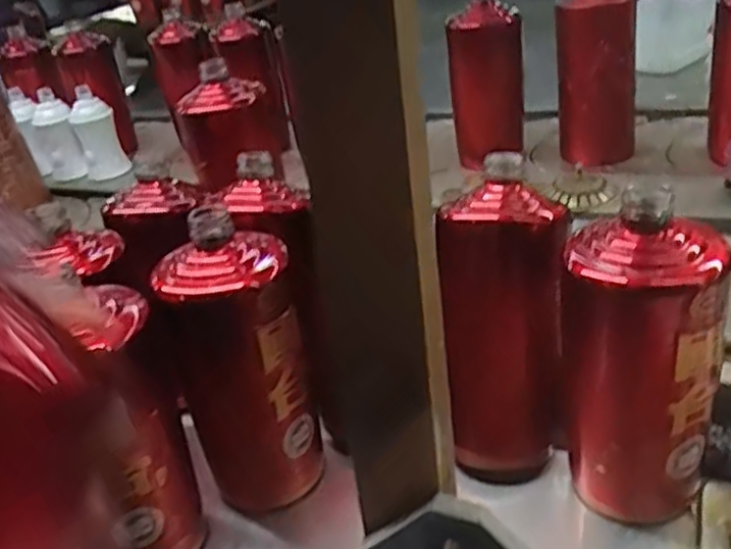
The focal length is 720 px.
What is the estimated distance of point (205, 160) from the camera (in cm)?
66.6

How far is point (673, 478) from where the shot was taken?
403 mm

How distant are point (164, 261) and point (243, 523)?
17.7 cm

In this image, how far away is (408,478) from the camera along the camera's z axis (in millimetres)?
300

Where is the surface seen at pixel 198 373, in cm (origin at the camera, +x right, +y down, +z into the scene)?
(-11.4, 6.8, 49.3)

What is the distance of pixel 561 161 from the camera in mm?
838

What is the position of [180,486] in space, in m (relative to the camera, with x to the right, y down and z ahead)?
(-0.111, 0.127, 0.436)

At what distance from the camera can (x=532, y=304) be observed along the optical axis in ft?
1.46

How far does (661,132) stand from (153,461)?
661 mm

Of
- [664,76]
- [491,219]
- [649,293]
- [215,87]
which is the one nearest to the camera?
[649,293]

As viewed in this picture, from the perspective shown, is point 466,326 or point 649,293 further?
point 466,326

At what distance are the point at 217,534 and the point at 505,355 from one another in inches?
8.64

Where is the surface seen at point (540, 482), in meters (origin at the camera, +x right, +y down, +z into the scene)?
(0.116, 0.137, 0.479)

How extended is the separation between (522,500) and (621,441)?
0.10 meters

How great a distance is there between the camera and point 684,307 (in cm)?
35.2

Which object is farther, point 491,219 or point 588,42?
point 588,42

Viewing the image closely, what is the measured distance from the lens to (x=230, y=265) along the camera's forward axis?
0.42 meters

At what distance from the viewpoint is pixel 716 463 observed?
0.44m

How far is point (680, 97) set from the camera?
960 millimetres

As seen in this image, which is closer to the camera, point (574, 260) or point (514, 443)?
point (574, 260)

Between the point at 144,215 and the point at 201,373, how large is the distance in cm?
12.2

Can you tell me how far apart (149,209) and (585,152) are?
472 millimetres

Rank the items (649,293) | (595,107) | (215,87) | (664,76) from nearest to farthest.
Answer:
(649,293), (215,87), (595,107), (664,76)
